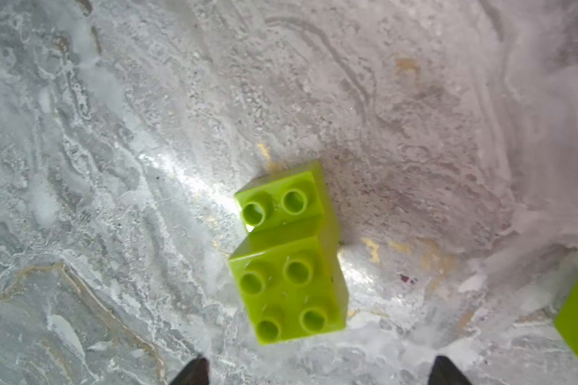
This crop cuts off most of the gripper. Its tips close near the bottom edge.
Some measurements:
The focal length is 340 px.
Does the hand's line of travel pass the square lego brick at (284, 265) at a distance of 0.35 in or less? -> no
Going 1.7 in along the direction the fingers point: short of the square lego brick at (284, 265) still? -> no
